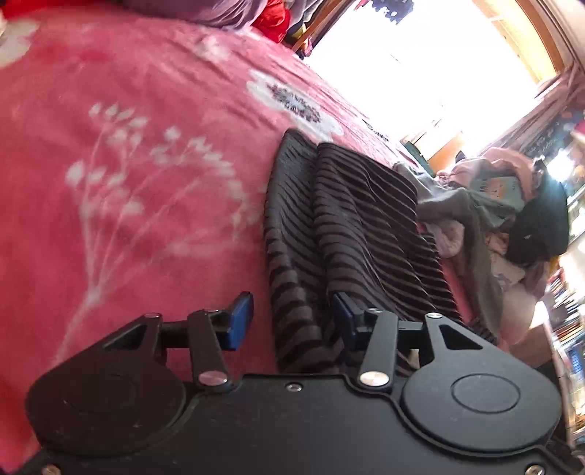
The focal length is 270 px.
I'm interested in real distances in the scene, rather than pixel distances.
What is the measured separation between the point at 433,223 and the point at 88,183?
0.517 m

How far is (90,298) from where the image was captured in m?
0.107

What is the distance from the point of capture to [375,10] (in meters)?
1.729

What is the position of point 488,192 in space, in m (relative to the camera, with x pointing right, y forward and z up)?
(0.442, 0.499, 0.100)

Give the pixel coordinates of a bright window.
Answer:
[421, 62]

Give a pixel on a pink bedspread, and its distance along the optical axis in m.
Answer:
(128, 164), 0.165 m

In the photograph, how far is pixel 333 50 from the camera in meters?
2.769

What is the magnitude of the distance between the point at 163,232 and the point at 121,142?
86 millimetres

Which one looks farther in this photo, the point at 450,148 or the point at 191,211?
the point at 450,148

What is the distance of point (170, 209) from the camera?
0.169 m

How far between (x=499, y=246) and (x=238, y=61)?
661 mm

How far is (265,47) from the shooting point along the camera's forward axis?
2.105 ft

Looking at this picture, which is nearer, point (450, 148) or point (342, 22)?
point (342, 22)

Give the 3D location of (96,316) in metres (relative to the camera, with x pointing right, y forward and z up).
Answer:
(-0.097, 0.105, -0.039)

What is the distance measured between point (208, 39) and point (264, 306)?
52.0cm

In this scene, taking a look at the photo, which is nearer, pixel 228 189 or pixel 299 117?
pixel 228 189

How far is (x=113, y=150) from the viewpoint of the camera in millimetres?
161

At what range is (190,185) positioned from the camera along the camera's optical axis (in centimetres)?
19.2

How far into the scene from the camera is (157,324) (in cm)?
8.4
